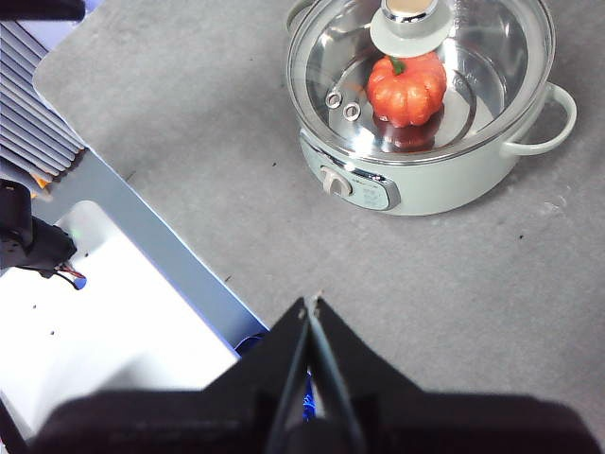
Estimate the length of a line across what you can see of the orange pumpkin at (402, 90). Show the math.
Actual size ≈ 7.8 cm
Endpoints: (367, 94), (445, 87)
Apparent size = √((445 − 367)² + (94 − 87)²) = 78 px
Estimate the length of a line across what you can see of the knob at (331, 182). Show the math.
Actual size ≈ 3.4 cm
Endpoints: (321, 175), (348, 194)
Apparent size = √((348 − 321)² + (194 − 175)²) = 33 px
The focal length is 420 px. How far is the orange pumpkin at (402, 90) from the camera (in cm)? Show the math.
Distance = focal length × actual size ÷ apparent size = 420 × 7.8 ÷ 78 = 42.0 cm
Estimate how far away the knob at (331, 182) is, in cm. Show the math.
Distance = focal length × actual size ÷ apparent size = 420 × 3.4 ÷ 33 = 43.3 cm
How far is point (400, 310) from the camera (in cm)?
45.2
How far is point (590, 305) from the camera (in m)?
0.41
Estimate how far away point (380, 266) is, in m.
0.47
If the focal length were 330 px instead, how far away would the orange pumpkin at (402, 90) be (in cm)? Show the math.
Distance = focal length × actual size ÷ apparent size = 330 × 7.8 ÷ 78 = 33.0 cm
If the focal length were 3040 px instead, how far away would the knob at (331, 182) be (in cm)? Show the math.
Distance = focal length × actual size ÷ apparent size = 3040 × 3.4 ÷ 33 = 313.2 cm
